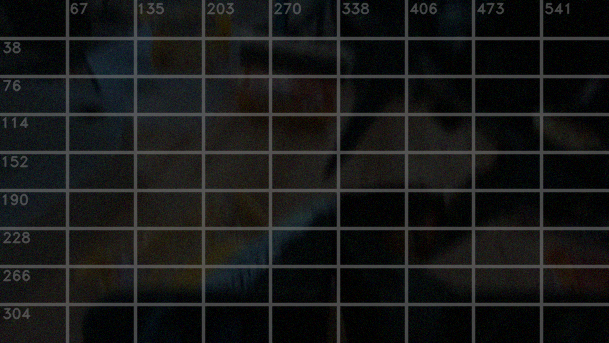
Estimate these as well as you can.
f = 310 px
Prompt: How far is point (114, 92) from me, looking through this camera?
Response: 0.374 metres

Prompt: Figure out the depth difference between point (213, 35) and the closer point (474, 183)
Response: 0.291 metres

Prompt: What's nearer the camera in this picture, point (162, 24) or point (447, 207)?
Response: Point (447, 207)

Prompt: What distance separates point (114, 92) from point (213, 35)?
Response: 0.163 metres

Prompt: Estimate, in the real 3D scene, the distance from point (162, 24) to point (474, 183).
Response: 0.461 metres

